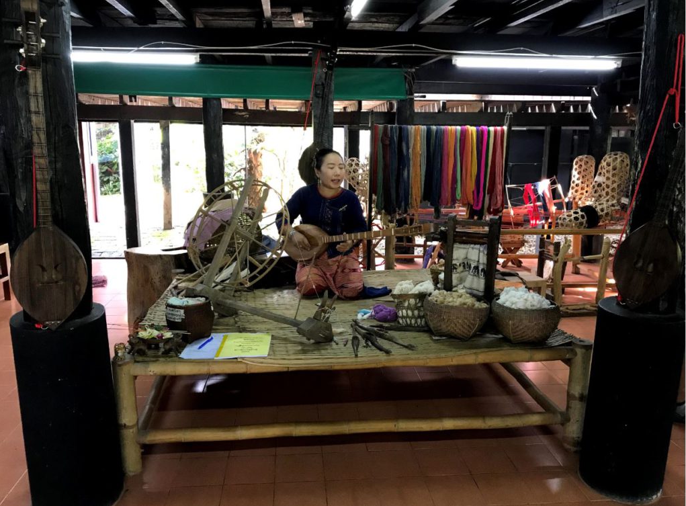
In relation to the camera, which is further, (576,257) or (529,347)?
(576,257)

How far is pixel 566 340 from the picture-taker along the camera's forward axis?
3.08 meters

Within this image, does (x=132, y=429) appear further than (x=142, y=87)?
No

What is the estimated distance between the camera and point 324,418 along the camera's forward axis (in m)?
3.54

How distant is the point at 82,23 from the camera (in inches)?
262

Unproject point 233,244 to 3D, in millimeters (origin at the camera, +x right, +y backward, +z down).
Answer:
(-918, -4304, -73)

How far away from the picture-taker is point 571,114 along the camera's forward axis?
9.03 m

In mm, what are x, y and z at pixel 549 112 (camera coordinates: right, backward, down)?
(3661, -9112, -2493)

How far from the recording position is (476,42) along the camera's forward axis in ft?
20.3

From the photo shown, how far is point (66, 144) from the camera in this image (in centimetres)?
243

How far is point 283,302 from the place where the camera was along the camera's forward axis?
4160mm

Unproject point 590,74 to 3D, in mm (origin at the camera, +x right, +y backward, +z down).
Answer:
(4170, -8659, -3003)

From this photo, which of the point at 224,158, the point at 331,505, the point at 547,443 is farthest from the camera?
the point at 224,158

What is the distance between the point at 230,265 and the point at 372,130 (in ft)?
6.76

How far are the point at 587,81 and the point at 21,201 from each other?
8835 millimetres

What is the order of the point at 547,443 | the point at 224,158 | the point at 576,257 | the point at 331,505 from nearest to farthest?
the point at 331,505, the point at 547,443, the point at 576,257, the point at 224,158

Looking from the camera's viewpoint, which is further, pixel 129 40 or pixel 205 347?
pixel 129 40

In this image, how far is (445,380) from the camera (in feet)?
13.6

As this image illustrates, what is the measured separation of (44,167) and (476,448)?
2.84 metres

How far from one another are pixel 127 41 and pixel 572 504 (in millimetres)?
6316

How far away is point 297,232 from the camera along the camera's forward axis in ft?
13.6

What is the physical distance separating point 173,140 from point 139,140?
1.83 feet

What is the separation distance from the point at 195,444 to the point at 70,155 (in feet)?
6.25
